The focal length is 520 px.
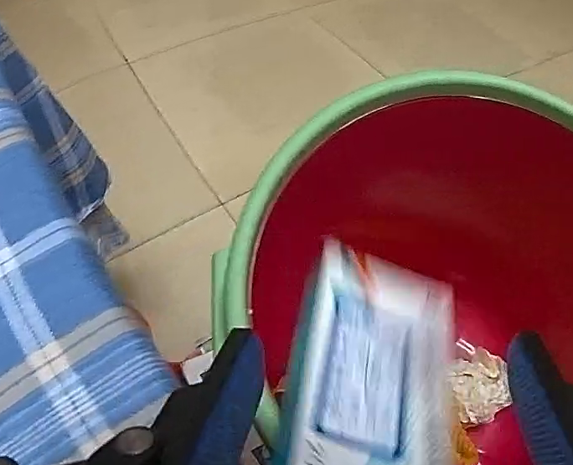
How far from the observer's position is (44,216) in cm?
19.5

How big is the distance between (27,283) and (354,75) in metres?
1.079

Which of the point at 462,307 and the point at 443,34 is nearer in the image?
the point at 462,307

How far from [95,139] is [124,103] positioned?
0.117 m

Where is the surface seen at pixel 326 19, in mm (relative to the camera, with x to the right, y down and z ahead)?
(91, -568, 1297)

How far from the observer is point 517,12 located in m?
1.425

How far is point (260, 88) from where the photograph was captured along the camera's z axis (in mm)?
1109

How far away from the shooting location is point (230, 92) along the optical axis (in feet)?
3.604

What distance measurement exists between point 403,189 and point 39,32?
1.302 m

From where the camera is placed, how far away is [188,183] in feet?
3.087

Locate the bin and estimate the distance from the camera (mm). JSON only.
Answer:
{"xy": [562, 111], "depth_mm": 252}

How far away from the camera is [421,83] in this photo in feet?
0.854

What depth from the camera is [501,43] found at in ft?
4.249

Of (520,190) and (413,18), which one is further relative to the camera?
(413,18)

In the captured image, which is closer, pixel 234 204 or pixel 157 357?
pixel 157 357

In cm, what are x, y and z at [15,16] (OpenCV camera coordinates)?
(-84.1, -61.1, 129.0)

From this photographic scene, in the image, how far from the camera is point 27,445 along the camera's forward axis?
144 millimetres

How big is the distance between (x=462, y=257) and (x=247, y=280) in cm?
22.0
